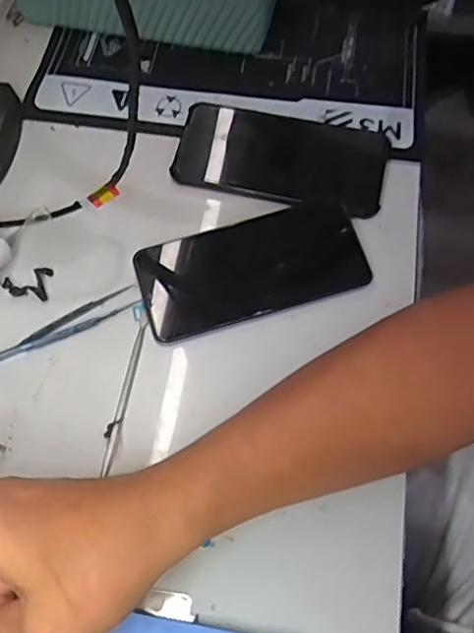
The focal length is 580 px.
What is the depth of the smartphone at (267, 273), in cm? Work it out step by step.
Edge pixels: (142, 300), (358, 239)
Physical size across the view ≈ 16.4 cm
Size in pixels = √((358 - 142)² + (300 - 239)²) = 224 px
Distance from the camera = focal length · physical size / size in pixels = 580 · 16.4 / 224 = 42.5 cm
